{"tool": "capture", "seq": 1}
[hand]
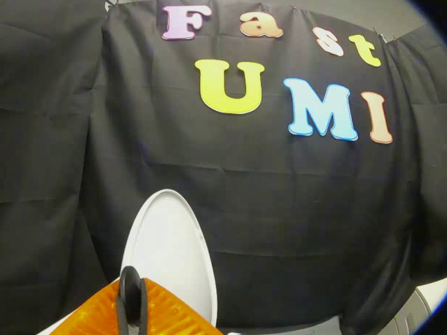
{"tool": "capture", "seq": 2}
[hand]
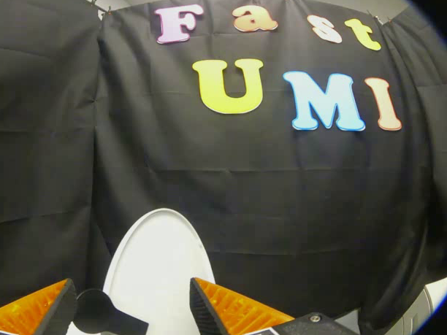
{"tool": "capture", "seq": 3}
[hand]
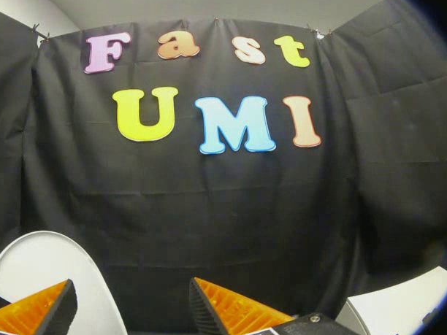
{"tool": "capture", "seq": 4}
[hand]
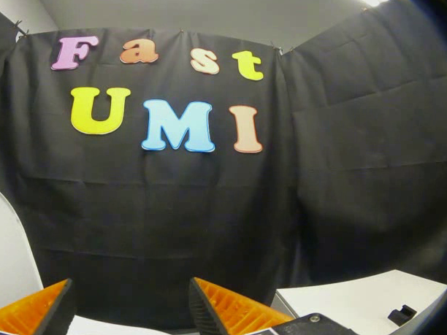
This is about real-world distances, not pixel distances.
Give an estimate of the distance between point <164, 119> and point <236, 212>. It's about 65.6 cm.
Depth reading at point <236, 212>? It's about 122.1 cm away.
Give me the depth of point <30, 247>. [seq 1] 61.8 cm, roughly.
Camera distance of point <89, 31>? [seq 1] The depth is 90.3 cm.
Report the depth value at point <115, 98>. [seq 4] Its depth is about 112.5 cm.
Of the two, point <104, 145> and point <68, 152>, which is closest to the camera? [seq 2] The closer one is point <68, 152>.
